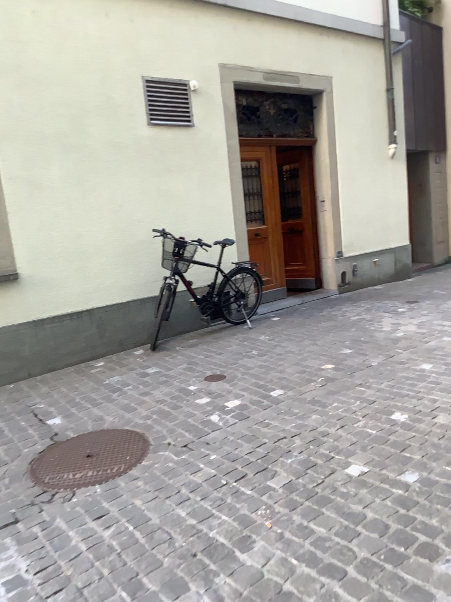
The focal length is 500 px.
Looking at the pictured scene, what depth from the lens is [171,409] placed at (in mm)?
3619

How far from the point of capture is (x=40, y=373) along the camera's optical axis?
4.71m

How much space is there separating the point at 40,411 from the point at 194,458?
5.12 feet

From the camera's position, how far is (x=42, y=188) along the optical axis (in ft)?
15.4

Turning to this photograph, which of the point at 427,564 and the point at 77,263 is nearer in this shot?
the point at 427,564

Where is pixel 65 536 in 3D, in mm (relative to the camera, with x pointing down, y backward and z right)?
(1095, -2264, -719)

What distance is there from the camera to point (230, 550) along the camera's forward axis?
2000mm

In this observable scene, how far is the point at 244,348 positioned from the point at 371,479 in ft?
8.58

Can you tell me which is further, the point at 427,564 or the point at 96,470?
the point at 96,470

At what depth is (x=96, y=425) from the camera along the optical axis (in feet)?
11.3

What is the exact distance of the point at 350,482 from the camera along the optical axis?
237cm

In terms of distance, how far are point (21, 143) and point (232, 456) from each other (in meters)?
3.49

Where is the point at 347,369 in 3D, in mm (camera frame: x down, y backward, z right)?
(607, -4055, 1000)

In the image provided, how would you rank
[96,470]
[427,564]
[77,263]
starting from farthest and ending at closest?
[77,263] → [96,470] → [427,564]

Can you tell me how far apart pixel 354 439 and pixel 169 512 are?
1114mm

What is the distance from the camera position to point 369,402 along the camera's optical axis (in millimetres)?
3320

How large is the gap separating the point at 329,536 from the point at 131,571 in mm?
793

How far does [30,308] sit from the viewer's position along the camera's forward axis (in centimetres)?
469

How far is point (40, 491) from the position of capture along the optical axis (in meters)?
2.70

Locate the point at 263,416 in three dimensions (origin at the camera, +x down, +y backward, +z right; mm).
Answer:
(809, -3320, 257)

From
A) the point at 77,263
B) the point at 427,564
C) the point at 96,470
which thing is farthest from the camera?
the point at 77,263

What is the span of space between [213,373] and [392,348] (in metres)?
1.61
